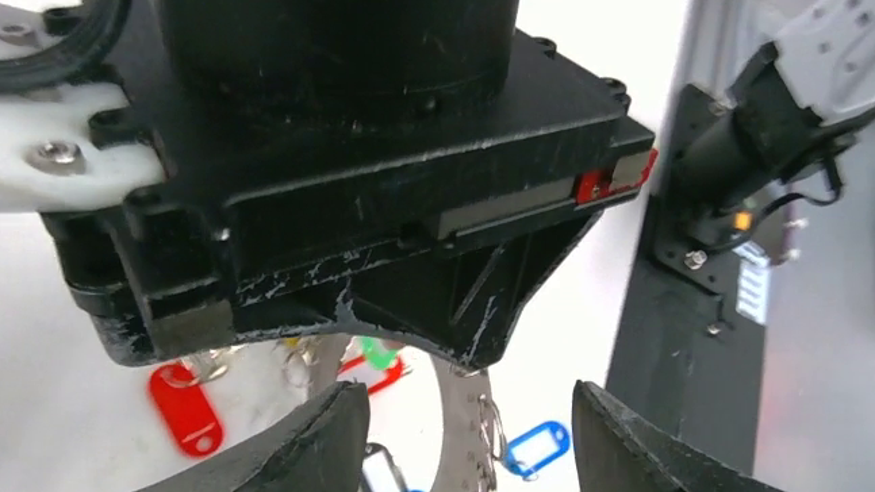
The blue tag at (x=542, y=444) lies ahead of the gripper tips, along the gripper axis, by 0.093m.
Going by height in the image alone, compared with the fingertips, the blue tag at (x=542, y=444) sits lower.
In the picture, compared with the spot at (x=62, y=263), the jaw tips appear lower.
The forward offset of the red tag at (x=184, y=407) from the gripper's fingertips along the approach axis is 0.072m.
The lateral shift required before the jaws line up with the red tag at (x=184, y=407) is 0.144m left.
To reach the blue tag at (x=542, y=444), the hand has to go right.
